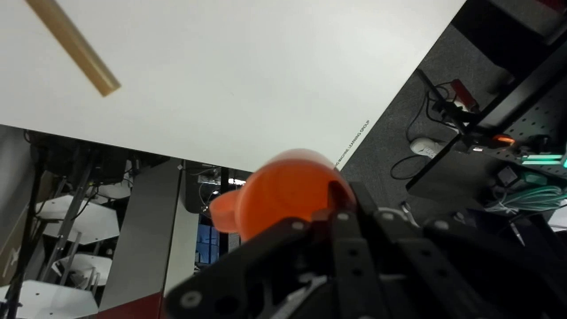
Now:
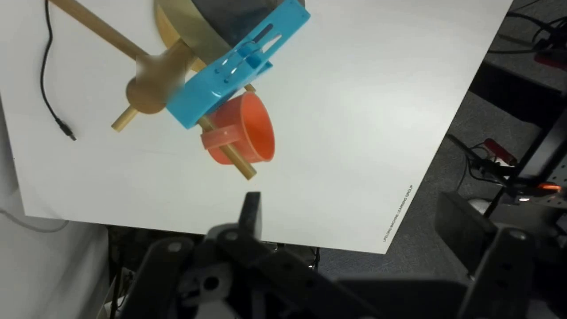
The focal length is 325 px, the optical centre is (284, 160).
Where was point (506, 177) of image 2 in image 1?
[465, 123]
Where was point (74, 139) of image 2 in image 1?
out of view
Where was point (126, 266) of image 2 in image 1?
[49, 169]
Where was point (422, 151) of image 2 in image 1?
[387, 84]
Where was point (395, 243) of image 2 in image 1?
[342, 171]
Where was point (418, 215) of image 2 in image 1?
[367, 147]
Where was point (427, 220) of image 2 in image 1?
[374, 153]
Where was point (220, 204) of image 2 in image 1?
[149, 117]
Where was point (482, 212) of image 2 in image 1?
[426, 150]
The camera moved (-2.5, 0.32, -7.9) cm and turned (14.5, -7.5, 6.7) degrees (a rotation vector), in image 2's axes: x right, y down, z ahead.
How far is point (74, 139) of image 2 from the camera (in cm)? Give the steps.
Same point in image 1: out of view, so can't triangulate
Depth by eye ≈ 54.3 cm
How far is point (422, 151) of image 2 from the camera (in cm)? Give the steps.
Same point in image 1: (387, 84)
Lens distortion: small
With the camera's turn undone = (387, 84) rotated by (-14.5, 7.5, -6.7) degrees = (427, 152)
Disparity in x = 427 - 422 = 5 px, too small to triangulate
Depth by eye ≈ 61.6 cm
